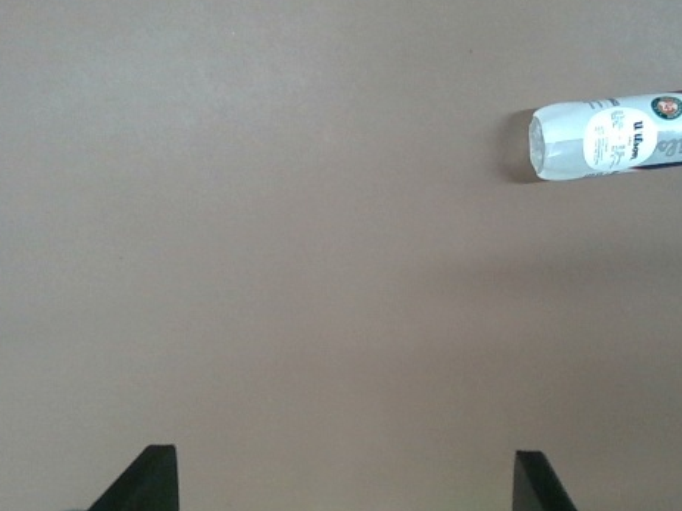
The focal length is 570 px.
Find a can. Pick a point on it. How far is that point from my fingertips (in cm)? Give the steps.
Where the fingertips would meet: pixel (347, 482), depth ≈ 16.4 cm
Can: pixel (648, 131), depth ≈ 53.2 cm
Ahead = object depth − fingertip depth = 53.2 − 16.4 = 36.8 cm
Right of the fingertips ≈ 25.9 cm
Down from the fingertips ≈ -18.9 cm
Straight-line distance = √(ahead² + right² + down²) = √(36.8² + 25.9² + (-18.9)²) = 48.8 cm
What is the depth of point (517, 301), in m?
0.65
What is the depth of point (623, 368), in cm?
67.0
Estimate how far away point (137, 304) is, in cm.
64.5
